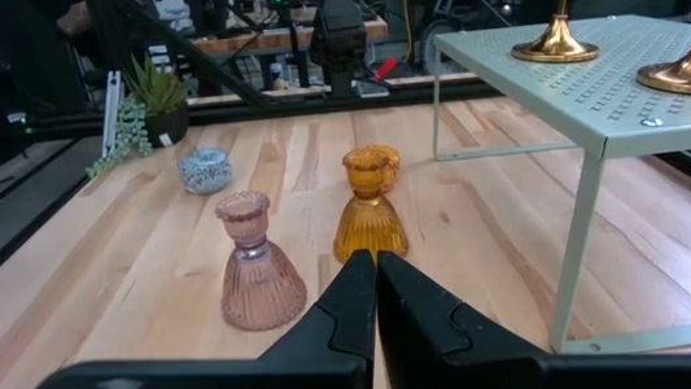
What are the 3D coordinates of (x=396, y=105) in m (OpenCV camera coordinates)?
(0.091, -0.159, 0.763)

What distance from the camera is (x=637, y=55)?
337 mm

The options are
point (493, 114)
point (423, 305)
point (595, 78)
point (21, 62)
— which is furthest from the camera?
point (21, 62)

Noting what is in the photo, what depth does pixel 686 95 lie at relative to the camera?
0.803 ft

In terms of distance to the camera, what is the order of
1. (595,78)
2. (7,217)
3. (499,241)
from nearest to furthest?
(595,78) → (499,241) → (7,217)

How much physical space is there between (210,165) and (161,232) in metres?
0.10

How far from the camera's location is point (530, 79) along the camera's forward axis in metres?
0.30

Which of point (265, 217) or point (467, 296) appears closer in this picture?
point (265, 217)

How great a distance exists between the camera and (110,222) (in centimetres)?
47.6

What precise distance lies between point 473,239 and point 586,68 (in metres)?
0.17

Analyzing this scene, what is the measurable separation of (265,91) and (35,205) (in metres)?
0.44

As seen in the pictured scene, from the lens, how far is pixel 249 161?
59.7 centimetres

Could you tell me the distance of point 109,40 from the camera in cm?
66.8

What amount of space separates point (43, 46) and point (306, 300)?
82.3 centimetres

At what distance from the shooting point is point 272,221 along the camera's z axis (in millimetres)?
450

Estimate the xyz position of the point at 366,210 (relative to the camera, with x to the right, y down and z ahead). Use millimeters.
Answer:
(18, 14, 372)

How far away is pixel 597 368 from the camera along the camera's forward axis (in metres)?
0.04

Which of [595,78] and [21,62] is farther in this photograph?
[21,62]

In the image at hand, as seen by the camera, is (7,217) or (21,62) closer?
(7,217)

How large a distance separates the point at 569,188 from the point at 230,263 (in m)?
0.37

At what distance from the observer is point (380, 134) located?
0.65 m

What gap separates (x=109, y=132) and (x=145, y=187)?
0.15 metres

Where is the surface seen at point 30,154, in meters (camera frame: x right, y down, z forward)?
(-0.527, -0.066, 0.696)
